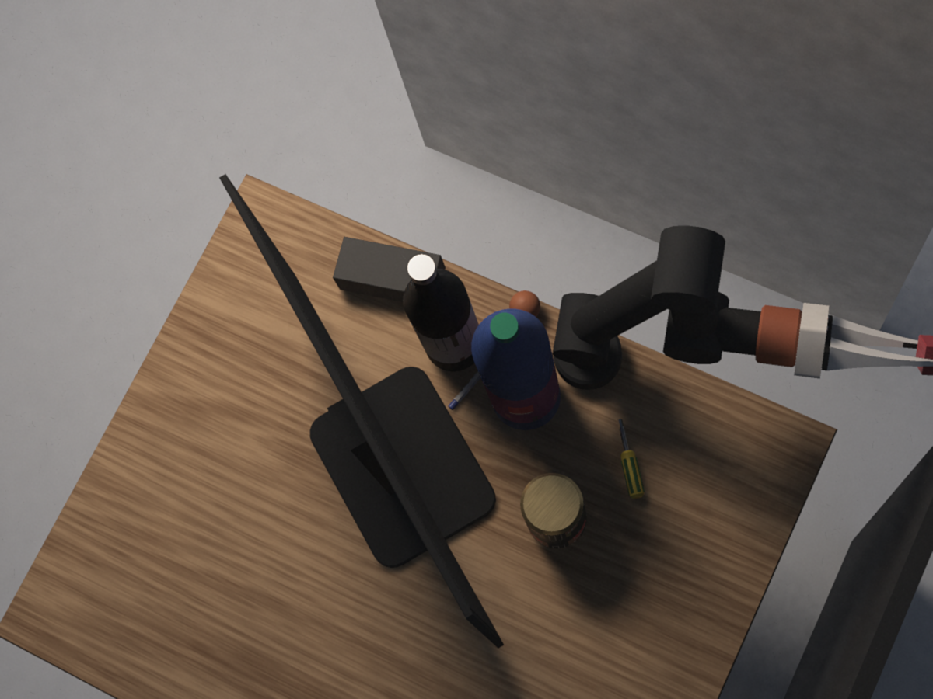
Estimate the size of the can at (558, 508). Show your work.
Real span ≈ 7.2 cm
Endpoints: (524, 520), (583, 500)
Span in the image = √((583 - 524)² + (520 - 500)²) = 62 px
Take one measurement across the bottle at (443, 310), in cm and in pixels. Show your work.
Real span ≈ 7.2 cm
Endpoints: (413, 326), (469, 298)
Span in the image = √((469 - 413)² + (326 - 298)²) = 63 px
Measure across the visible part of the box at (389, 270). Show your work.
Real span ≈ 6.7 cm
Endpoints: (384, 297), (394, 246)
Span in the image = √((394 - 384)² + (297 - 246)²) = 52 px
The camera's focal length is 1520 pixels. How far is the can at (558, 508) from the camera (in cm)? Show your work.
Depth = focal length × real span / span in the image = 1520 × 7.2 / 62 = 176.5 cm
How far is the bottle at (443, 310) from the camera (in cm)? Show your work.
Depth = focal length × real span / span in the image = 1520 × 7.2 / 63 = 173.7 cm
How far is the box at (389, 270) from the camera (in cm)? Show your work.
Depth = focal length × real span / span in the image = 1520 × 6.7 / 52 = 195.8 cm
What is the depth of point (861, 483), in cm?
251.6
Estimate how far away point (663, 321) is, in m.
2.630
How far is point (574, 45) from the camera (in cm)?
207.8
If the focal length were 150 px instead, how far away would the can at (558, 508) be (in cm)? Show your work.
Depth = focal length × real span / span in the image = 150 × 7.2 / 62 = 17.4 cm
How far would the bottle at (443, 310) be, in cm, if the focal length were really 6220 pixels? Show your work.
Depth = focal length × real span / span in the image = 6220 × 7.2 / 63 = 710.9 cm
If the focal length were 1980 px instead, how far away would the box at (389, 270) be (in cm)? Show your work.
Depth = focal length × real span / span in the image = 1980 × 6.7 / 52 = 255.1 cm
